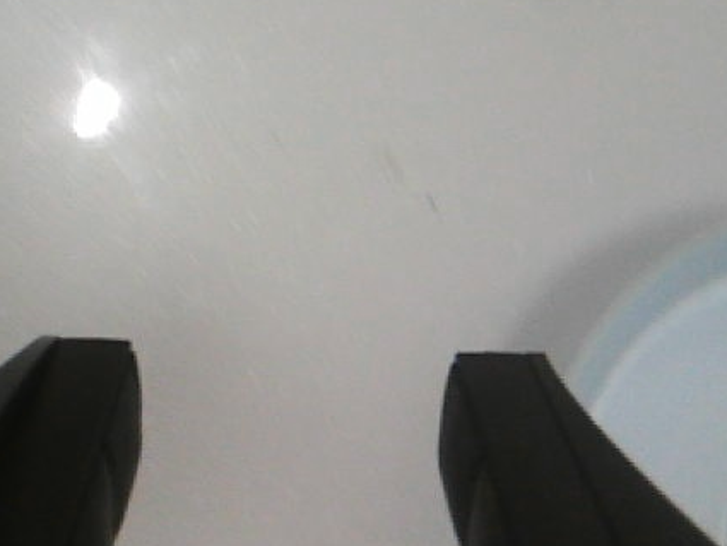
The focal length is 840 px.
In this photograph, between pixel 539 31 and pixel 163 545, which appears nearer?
pixel 163 545

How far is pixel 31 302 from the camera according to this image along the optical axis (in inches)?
9.99

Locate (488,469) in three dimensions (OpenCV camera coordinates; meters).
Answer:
(0.013, 0.021, 0.092)

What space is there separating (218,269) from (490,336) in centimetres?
8.4

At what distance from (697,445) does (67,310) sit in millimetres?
186

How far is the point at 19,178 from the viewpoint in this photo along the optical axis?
259 mm

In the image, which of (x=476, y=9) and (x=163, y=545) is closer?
(x=163, y=545)

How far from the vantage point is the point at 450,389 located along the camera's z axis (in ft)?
0.369

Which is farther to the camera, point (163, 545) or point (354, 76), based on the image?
point (354, 76)

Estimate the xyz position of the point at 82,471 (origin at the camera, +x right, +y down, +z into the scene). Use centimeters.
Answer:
(-2.9, 2.1, 8.7)

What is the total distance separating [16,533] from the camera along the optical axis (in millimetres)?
79

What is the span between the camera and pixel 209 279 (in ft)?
0.835

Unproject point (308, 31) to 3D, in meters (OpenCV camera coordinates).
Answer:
(-0.018, -0.078, 0.266)

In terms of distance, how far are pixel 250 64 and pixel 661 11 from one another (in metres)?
0.130

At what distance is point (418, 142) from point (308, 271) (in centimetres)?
5.3

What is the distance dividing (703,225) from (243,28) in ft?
0.502

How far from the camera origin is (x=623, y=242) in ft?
0.839

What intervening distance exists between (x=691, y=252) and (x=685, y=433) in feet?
0.168

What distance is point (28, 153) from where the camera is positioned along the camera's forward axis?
26.1 cm

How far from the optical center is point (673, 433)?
9.70 inches

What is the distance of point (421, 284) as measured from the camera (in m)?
0.254
